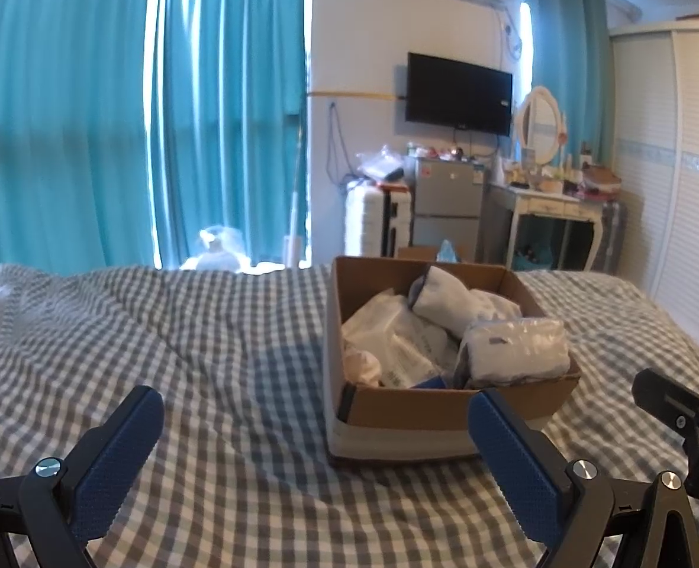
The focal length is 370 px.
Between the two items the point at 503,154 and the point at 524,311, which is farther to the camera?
the point at 503,154

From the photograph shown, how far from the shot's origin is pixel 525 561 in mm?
195

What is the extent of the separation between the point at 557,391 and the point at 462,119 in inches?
81.22

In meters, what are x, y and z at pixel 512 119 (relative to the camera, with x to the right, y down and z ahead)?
(1.058, -1.031, 1.989)

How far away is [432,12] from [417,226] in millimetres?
1356

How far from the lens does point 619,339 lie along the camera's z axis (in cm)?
39.6

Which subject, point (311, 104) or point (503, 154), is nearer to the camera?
point (311, 104)

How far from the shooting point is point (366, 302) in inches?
15.82

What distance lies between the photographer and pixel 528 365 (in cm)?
24.1

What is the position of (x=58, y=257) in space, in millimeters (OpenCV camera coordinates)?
(-1027, -99, 997)

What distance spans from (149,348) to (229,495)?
210mm

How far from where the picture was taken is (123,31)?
1192 mm

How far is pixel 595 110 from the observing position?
197.1 cm

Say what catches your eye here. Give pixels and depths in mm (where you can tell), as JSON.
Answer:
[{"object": "brown cardboard box", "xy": [435, 410], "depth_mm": 244}, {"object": "clear-wrapped grey pack", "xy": [518, 351]}]

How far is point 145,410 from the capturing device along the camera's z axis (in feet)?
0.284

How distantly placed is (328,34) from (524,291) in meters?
1.999

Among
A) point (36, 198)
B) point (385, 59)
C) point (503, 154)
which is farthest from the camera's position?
point (503, 154)

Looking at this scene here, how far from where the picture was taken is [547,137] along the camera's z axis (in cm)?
201.0
